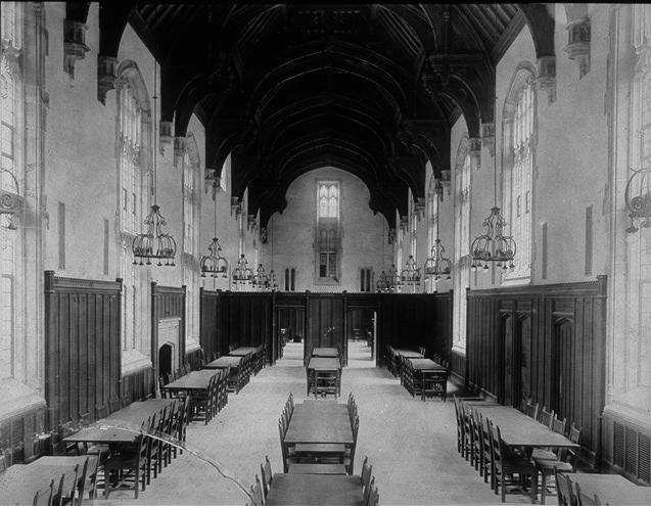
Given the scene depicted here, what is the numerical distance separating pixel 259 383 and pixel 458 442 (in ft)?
31.3

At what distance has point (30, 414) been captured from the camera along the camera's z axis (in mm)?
8484

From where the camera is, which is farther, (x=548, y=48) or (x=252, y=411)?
(x=252, y=411)

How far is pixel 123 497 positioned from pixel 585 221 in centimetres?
727

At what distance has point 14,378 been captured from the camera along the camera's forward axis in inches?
333

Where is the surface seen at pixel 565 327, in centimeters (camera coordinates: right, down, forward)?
(376, 117, 1047)

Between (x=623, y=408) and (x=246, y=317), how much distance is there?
59.2 feet

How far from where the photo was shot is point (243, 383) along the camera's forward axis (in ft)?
61.9

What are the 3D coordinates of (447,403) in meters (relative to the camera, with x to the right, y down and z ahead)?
(2.93, 3.62, 16.14)

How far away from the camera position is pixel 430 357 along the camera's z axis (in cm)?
2355

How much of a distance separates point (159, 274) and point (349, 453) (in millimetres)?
8272

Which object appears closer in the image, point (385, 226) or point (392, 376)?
point (392, 376)

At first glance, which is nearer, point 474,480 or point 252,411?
point 474,480

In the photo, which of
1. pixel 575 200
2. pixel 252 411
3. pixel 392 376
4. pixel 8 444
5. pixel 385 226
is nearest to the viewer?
pixel 8 444

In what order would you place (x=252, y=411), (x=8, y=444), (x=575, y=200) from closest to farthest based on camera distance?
(x=8, y=444), (x=575, y=200), (x=252, y=411)

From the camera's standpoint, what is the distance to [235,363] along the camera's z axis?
17656 millimetres

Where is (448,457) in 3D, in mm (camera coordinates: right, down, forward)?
(1924, 3206, 10500)

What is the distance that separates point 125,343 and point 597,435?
8.75m

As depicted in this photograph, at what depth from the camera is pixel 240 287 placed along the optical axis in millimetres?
28938

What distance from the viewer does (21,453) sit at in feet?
27.2

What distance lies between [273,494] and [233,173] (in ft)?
69.5

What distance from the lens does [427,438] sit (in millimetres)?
11984

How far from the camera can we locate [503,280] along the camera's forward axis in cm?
1429
